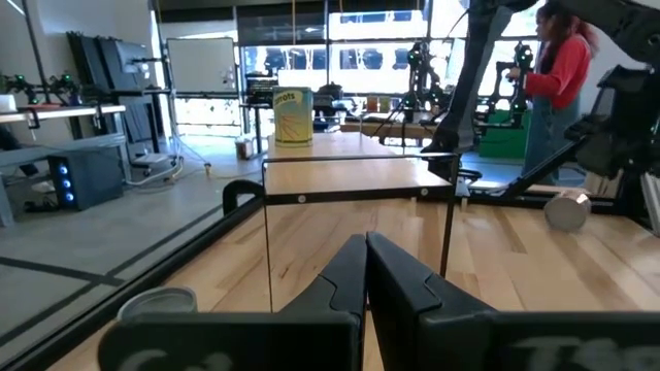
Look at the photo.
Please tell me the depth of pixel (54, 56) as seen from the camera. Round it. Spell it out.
Three hundred sixty-seven centimetres

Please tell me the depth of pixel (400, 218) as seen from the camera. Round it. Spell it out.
Sixty-five centimetres

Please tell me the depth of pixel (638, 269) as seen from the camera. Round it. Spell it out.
Forty-seven centimetres

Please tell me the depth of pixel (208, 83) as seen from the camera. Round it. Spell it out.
Four hundred twenty-three centimetres

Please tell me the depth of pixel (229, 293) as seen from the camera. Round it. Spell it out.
Forty-two centimetres

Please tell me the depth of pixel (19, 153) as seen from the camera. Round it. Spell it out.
Two hundred sixty-one centimetres

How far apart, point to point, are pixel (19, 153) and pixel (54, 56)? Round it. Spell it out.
One hundred seventy-two centimetres

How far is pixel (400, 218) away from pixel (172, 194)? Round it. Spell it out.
Three hundred twenty-seven centimetres

